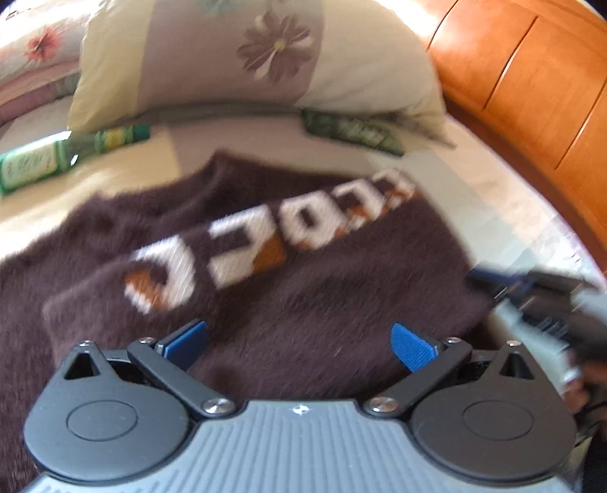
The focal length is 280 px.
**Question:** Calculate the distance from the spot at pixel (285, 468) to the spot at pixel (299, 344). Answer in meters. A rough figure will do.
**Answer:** Close to 0.12 m.

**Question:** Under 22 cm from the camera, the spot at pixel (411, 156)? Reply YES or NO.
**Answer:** NO.

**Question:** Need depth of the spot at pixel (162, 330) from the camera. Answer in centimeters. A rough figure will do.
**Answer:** It's roughly 15 cm from the lens.

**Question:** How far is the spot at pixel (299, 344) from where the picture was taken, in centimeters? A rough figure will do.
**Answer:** 16 cm.

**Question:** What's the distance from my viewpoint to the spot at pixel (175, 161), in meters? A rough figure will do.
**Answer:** 0.28 m from the camera.

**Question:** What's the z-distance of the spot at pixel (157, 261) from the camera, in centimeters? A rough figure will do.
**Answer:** Roughly 17 cm from the viewpoint.

